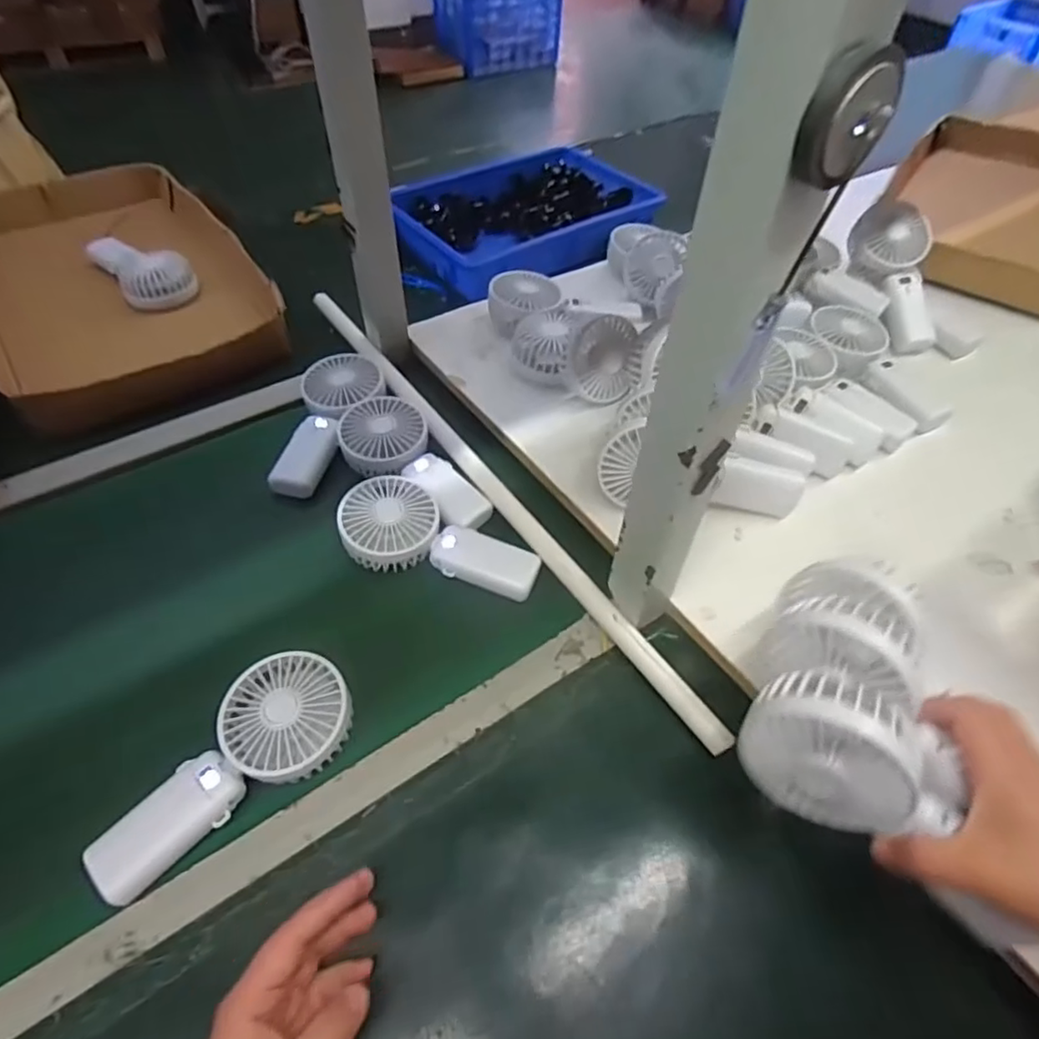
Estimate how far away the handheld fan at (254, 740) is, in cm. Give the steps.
Edge pixels: (82, 864), (344, 679)
Actual size ≈ 22.4 cm
Size in pixels = √((344 − 82)² + (864 − 679)²) = 321 px
Focal length ≈ 620 px
Distance from the camera = focal length × actual size ÷ size in pixels = 620 × 22.4 ÷ 321 = 43.3 cm
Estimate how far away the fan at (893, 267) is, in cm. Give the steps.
Edge pixels: (891, 199), (898, 354)
Actual size ≈ 19.1 cm
Size in pixels = √((898 − 891)² + (354 − 199)²) = 155 px
Distance from the camera = focal length × actual size ÷ size in pixels = 620 × 19.1 ÷ 155 = 76.4 cm
